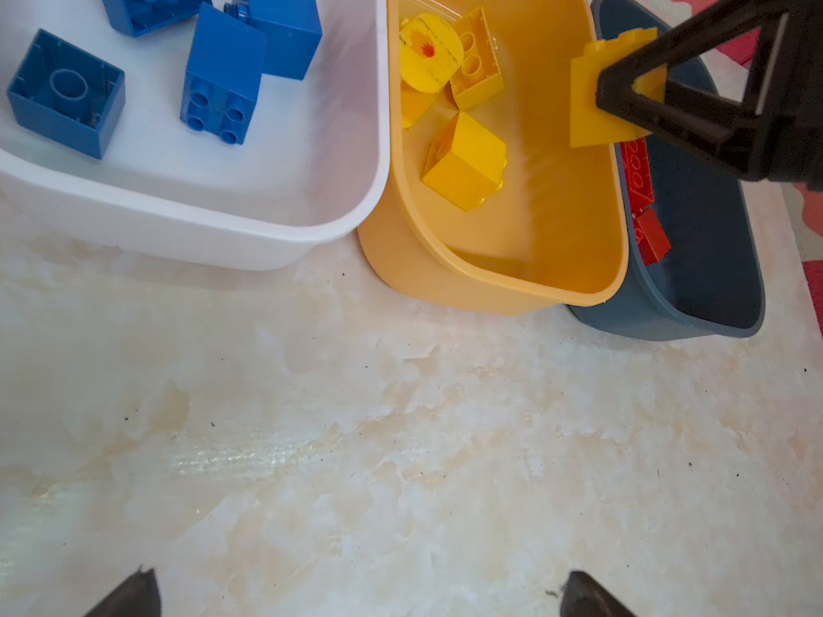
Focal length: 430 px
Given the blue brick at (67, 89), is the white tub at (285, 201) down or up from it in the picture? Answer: down
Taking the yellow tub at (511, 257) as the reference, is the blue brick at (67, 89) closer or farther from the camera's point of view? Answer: closer
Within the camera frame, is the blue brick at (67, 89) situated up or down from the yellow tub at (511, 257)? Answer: up
